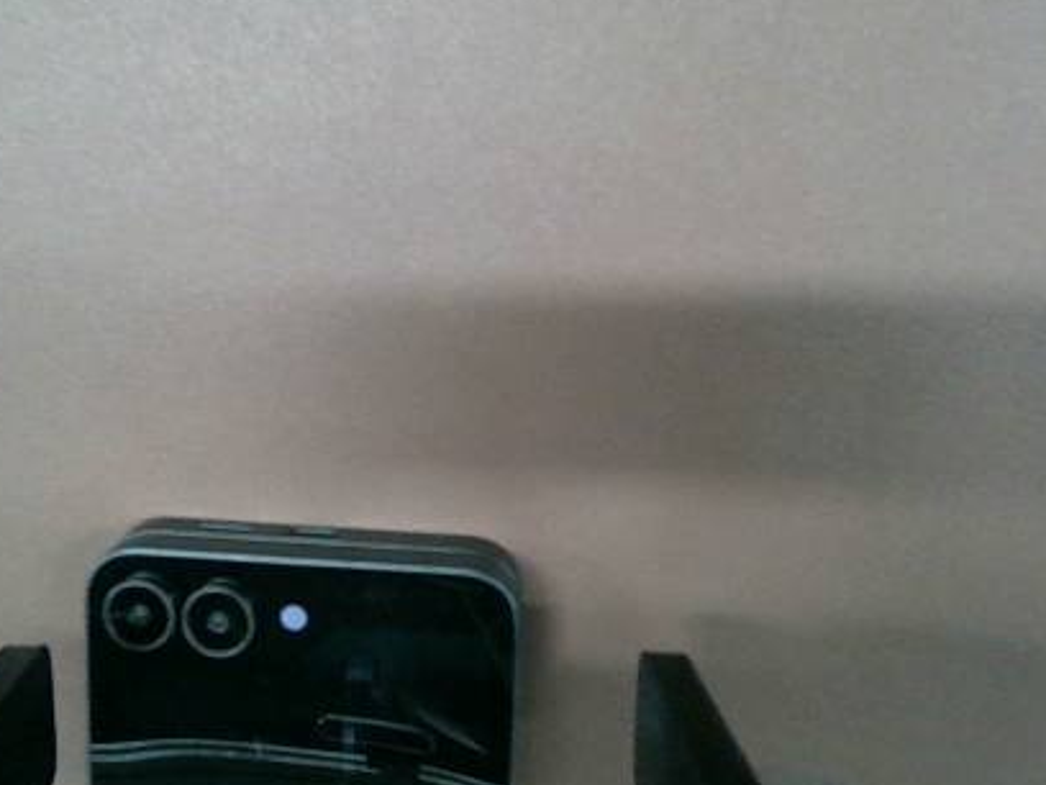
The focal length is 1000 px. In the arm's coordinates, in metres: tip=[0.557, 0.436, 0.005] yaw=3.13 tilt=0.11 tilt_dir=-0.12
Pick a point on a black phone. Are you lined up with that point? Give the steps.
Black phone: pixel (303, 724)
Spot straight below the gripper: (353, 675)
Gap right in the picture ≈ -0.007 m
Gap up in the picture ≈ -0.005 m
Picture right, in the arm's axes = (cos(yaw), sin(yaw)) = (cos(3.13), sin(3.13)) = (-1.000, 0.012)
Picture up, in the arm's axes = (-sin(yaw), cos(yaw)) = (-0.012, -1.000)
Move = gap right · picture right + gap up · picture up = -0.007 · (-1.000, 0.012) + (-0.005) · (-0.012, -1.000) = (0.007, 0.005) m
Goal = tip + move = (0.557, 0.436) + (0.007, 0.005) = (0.564, 0.441) m
Distance to move = √(0.007² + 0.005²) = 0.009 m
Lined up (within 0.02 m)? 0.009 < 0.02, so yes
